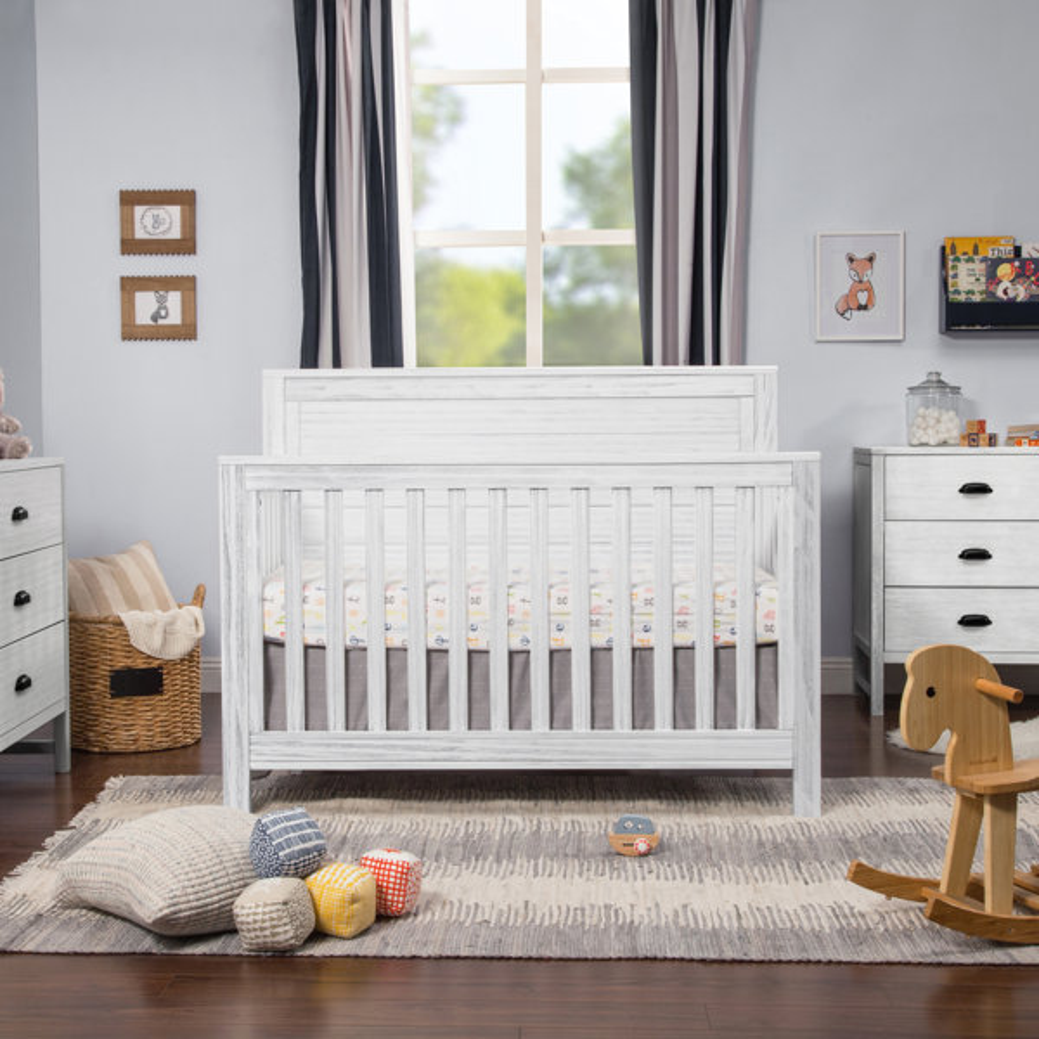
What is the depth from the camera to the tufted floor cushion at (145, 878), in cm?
180.0
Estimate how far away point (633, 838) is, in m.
2.12
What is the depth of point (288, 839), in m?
1.80
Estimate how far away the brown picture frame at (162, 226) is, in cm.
361.5
